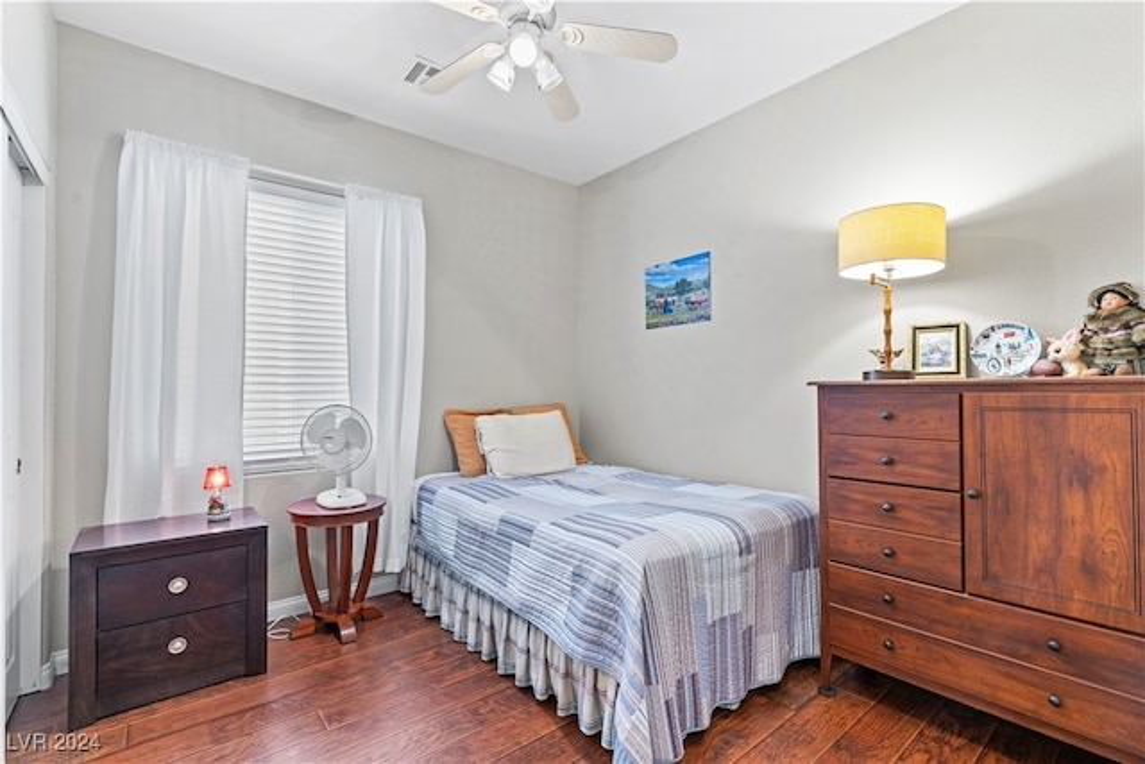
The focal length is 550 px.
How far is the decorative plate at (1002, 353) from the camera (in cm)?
197.2
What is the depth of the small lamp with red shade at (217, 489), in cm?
232.4
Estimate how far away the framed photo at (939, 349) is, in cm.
215.2
